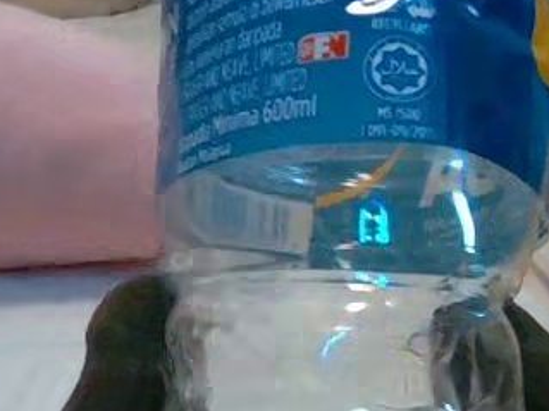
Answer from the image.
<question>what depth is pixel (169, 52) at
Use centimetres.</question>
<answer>Roughly 8.7 cm</answer>
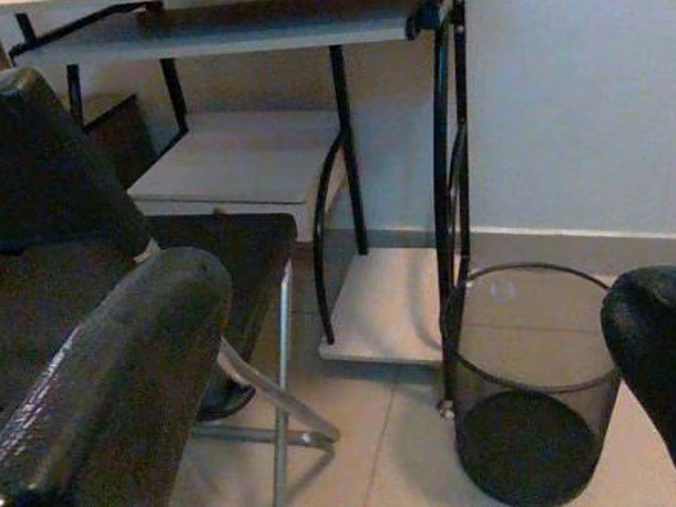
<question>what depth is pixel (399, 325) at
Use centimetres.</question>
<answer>Roughly 112.8 cm</answer>
